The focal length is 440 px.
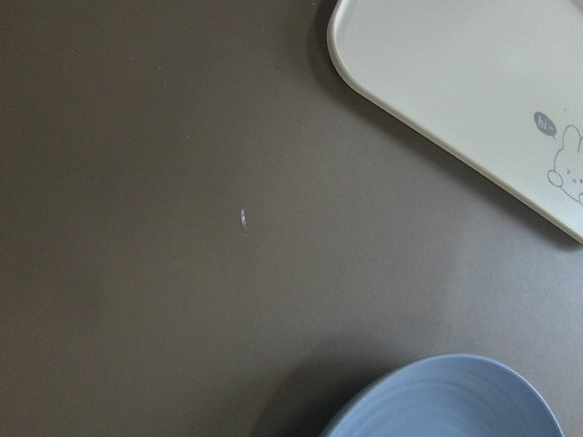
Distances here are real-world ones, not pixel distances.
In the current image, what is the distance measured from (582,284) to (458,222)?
0.465ft

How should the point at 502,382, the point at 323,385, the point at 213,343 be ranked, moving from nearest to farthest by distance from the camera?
the point at 213,343
the point at 323,385
the point at 502,382

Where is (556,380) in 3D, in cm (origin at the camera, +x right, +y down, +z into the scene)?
(20.2, 12.3, 33.5)

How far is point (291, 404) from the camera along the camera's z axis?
24.2 cm

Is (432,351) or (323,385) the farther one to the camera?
(432,351)

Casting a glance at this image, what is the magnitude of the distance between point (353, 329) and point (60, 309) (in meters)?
0.16

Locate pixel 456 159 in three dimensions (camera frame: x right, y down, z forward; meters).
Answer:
(0.117, -0.042, 0.314)

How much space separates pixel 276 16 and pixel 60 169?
0.15 m

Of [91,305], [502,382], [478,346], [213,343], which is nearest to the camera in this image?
[91,305]

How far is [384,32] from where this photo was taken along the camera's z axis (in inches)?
11.66

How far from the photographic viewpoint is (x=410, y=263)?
28.7cm

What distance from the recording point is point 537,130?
1.160ft

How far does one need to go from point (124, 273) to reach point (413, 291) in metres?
0.17

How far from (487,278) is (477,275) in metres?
0.01

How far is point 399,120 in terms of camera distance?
0.29 meters

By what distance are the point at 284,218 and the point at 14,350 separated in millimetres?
142

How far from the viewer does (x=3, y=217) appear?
0.20 m

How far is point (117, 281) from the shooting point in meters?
0.21

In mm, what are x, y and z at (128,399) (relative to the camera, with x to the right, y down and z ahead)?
(-76, 85, 208)

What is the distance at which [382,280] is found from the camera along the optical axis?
0.28 m

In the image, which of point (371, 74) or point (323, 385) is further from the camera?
point (371, 74)

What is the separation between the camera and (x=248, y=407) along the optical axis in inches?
9.14
